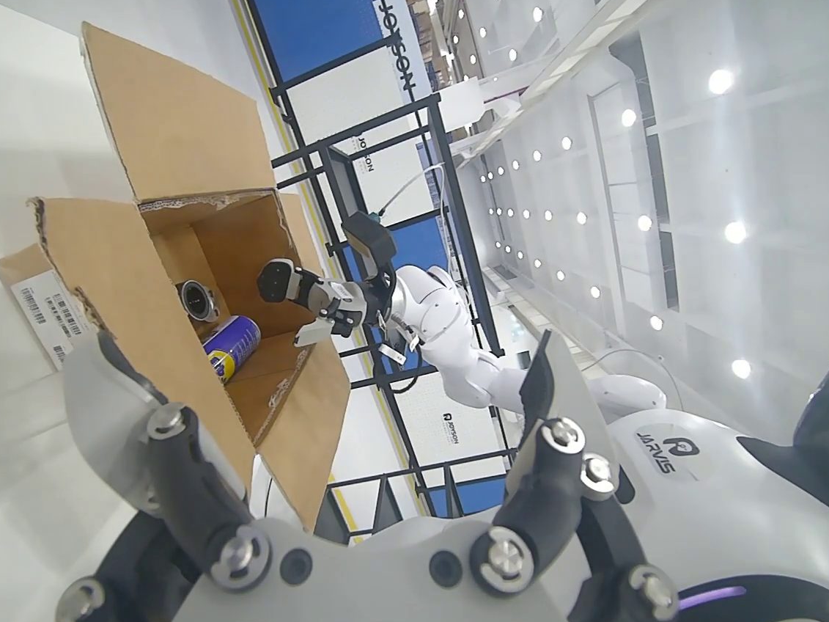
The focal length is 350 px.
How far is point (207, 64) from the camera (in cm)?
207.1
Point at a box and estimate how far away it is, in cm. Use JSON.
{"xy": [196, 144], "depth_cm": 33.5}
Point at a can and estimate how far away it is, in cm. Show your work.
Position in the image: (232, 344)
Edge pixels: (215, 331), (246, 359)
Apparent size = √((246 - 215)² + (359 - 331)²) = 42 px
Actual size ≈ 5.8 cm
Depth = focal length · actual size / apparent size = 350 · 5.8 / 42 = 48.3 cm
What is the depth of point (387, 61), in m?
2.798
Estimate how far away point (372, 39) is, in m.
2.751
